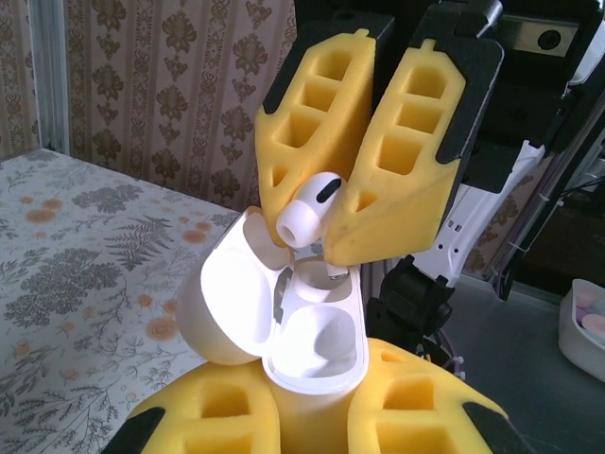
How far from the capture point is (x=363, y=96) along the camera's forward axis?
112 mm

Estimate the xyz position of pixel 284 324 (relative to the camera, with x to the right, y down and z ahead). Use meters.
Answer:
(-0.005, 0.022, 0.083)

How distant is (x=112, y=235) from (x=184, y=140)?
28.0 cm

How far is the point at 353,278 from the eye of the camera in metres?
0.103

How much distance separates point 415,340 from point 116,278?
0.425 meters

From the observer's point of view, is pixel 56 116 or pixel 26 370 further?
pixel 56 116

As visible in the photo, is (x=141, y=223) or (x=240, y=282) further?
(x=141, y=223)

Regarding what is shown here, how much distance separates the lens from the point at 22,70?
0.708m

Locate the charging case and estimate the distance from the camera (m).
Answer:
(317, 345), 0.081 m

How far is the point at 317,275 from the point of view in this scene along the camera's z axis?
0.108 m

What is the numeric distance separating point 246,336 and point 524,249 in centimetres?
81.3

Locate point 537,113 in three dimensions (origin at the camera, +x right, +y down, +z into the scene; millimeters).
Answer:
(79, -39, 125)

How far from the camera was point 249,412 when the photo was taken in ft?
0.205

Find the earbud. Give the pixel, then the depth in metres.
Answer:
[307, 213], 0.094 metres

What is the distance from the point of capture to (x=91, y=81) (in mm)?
759

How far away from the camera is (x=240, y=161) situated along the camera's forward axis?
2.571 feet

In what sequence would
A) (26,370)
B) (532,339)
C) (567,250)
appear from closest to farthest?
1. (26,370)
2. (532,339)
3. (567,250)

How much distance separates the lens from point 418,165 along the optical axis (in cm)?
9.2

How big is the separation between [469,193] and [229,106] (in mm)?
501
